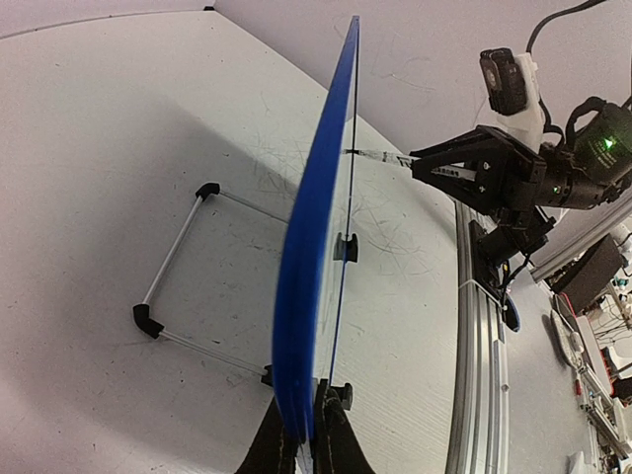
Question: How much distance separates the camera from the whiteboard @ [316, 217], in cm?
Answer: 5.3

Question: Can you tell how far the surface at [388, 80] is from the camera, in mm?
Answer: 644

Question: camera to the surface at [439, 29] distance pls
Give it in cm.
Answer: 55.1

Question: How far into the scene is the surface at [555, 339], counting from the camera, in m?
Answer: 0.624

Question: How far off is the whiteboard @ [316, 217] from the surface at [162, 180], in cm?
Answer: 27.3

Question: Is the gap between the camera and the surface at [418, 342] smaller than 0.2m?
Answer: no

